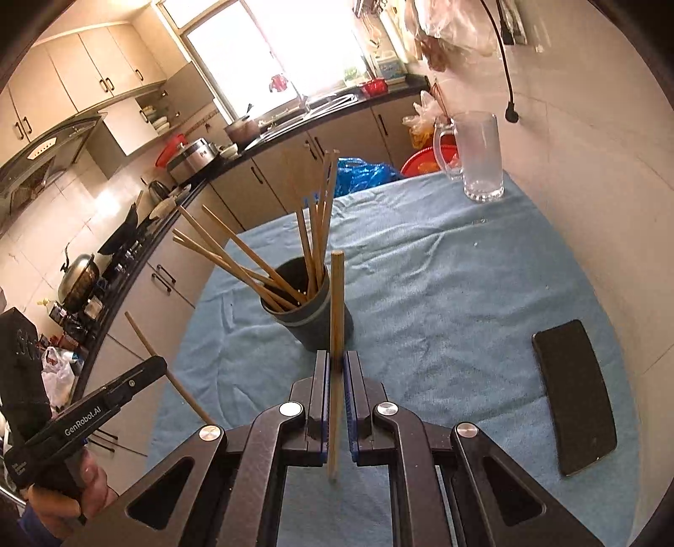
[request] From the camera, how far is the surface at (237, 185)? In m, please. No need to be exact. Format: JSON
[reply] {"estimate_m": 1.47}
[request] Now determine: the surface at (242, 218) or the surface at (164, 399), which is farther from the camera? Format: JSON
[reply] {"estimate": "surface at (242, 218)"}
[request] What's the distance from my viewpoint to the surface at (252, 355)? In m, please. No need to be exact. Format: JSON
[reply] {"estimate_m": 0.37}
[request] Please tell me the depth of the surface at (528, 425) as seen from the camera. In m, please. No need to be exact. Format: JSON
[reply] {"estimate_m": 0.17}
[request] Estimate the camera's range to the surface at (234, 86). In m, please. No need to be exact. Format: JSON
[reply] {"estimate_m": 1.41}
